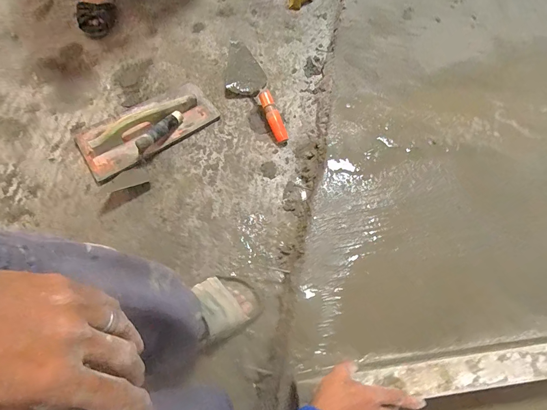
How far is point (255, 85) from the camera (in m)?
0.752
